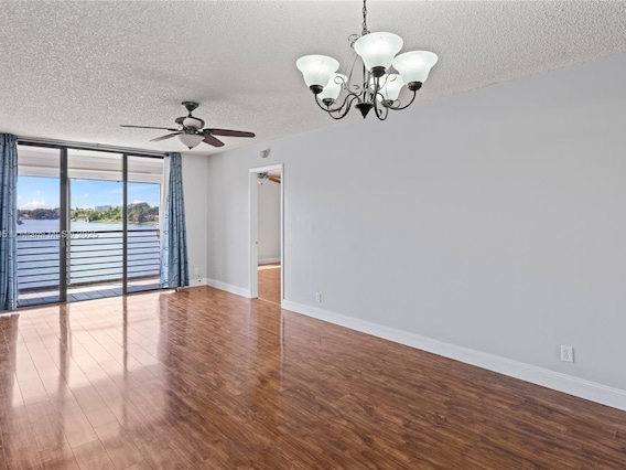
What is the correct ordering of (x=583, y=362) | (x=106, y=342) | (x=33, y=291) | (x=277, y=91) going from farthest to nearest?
(x=33, y=291), (x=106, y=342), (x=277, y=91), (x=583, y=362)

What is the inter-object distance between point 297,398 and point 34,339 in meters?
3.25

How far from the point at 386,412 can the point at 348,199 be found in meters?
2.60

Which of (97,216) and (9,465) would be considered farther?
(97,216)

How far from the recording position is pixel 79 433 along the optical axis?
239 centimetres

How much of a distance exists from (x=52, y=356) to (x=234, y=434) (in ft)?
7.91

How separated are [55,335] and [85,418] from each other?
88.4 inches

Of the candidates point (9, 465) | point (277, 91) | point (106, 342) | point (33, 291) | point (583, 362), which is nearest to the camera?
point (9, 465)

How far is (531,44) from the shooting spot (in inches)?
100

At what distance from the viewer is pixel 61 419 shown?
2.54 m

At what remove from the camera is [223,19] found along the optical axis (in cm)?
218

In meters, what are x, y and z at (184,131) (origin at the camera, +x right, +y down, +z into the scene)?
(-1.29, -1.04, 3.81)

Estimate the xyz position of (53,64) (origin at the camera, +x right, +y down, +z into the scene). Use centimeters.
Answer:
(-194, -128, 282)

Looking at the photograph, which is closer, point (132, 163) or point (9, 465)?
point (9, 465)

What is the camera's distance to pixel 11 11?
2.07 metres

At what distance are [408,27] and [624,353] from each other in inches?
106

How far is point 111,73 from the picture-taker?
3001 millimetres

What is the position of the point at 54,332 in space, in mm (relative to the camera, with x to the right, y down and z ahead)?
(-3041, 1147, 4434)

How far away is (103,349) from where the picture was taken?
3.89 metres

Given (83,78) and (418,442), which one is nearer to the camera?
(418,442)

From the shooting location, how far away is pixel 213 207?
23.8 ft

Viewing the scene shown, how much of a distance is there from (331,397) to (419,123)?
276 centimetres

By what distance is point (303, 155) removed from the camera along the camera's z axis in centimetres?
524
